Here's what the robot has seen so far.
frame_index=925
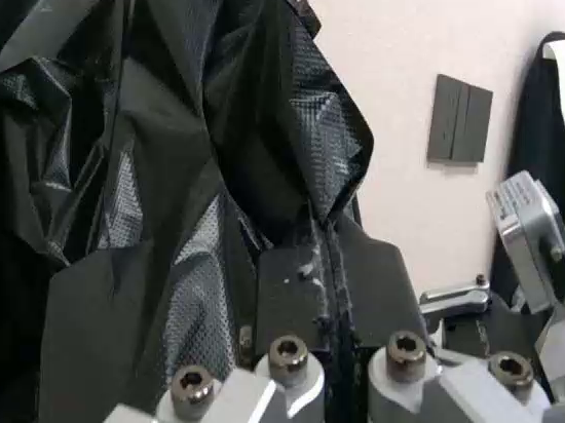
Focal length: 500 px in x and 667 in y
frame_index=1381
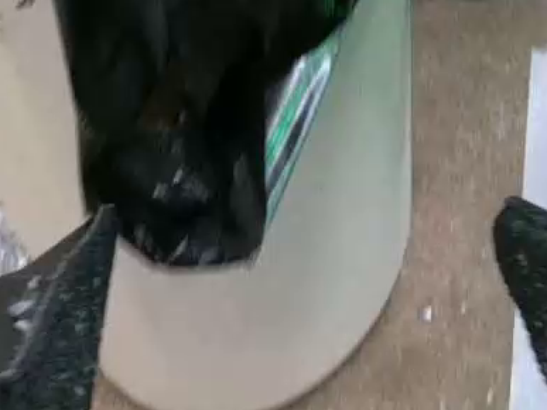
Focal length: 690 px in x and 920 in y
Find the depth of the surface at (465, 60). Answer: 46.9 cm
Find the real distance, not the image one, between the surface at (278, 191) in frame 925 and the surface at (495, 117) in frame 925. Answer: 77.2 cm
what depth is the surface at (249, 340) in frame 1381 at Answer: 30.9 cm
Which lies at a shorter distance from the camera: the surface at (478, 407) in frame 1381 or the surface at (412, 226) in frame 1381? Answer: the surface at (478, 407) in frame 1381
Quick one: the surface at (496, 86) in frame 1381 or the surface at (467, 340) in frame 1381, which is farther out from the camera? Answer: the surface at (496, 86) in frame 1381
